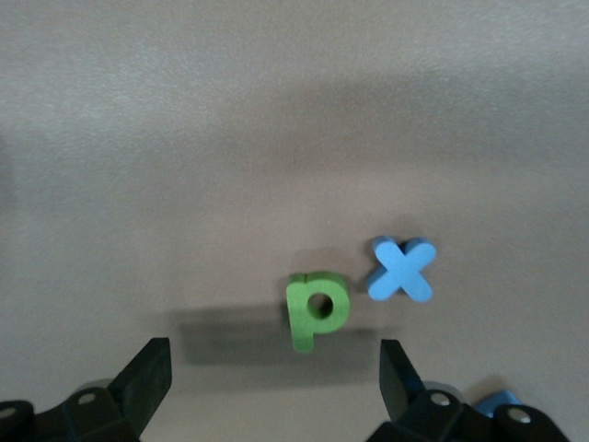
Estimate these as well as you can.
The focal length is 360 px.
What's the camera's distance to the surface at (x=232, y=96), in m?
0.124 m
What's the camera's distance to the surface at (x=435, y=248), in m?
0.139 m
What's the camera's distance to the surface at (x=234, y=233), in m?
0.140 m
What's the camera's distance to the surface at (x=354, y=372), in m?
0.158 m
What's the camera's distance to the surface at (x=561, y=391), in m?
0.158 m
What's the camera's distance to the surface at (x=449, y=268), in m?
0.141 m
